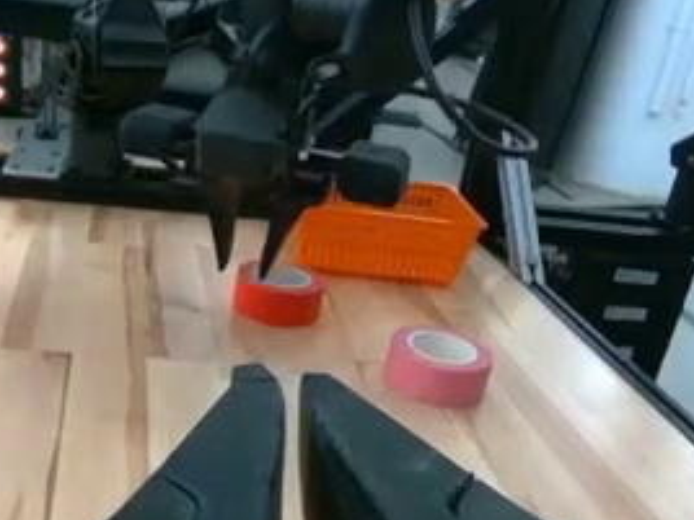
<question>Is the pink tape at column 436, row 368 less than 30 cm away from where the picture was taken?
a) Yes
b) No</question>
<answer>b)</answer>
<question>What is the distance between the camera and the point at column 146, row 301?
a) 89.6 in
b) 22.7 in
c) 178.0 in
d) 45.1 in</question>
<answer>b)</answer>
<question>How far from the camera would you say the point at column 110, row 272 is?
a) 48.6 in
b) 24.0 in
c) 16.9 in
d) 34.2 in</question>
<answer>b)</answer>
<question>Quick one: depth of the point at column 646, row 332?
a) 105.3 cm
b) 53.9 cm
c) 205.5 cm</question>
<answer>a)</answer>
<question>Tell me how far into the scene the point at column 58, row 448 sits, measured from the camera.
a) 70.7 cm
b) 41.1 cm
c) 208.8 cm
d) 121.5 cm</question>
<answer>b)</answer>
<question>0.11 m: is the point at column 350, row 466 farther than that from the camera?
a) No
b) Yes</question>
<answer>a)</answer>
